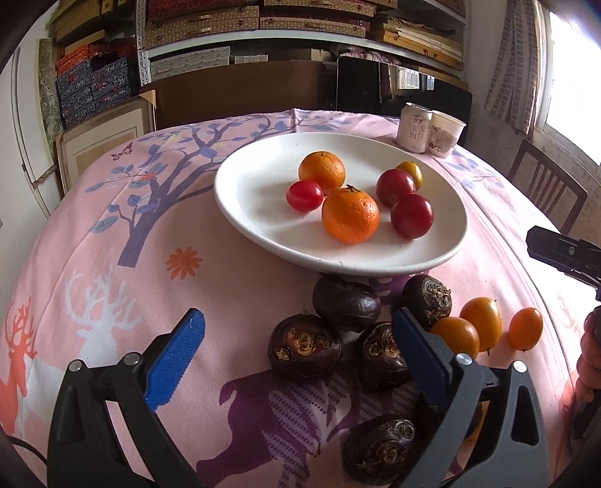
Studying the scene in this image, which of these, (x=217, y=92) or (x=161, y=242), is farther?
(x=217, y=92)

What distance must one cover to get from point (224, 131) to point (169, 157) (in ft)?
0.413

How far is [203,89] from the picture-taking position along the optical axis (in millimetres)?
814

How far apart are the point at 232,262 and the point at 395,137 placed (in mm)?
430

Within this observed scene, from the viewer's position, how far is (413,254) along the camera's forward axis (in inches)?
6.82

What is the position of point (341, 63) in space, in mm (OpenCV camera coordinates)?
(199, -837, 792)

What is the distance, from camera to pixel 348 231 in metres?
0.164

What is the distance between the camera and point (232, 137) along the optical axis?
0.370 metres

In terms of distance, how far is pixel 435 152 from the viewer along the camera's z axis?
369mm

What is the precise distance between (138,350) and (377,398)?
155 mm

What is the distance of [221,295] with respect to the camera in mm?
154

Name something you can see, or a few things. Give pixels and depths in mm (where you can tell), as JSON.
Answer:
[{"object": "white plate", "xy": [255, 188], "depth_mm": 234}, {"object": "wooden chair", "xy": [548, 188]}]

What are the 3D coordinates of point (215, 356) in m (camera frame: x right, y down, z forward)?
(-0.050, 0.067, 0.124)

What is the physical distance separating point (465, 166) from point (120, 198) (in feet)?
1.907

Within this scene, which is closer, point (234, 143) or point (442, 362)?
point (442, 362)

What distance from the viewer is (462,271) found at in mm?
175

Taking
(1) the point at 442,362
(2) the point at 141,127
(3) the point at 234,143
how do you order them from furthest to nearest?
(2) the point at 141,127
(3) the point at 234,143
(1) the point at 442,362

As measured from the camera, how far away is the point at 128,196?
0.243m
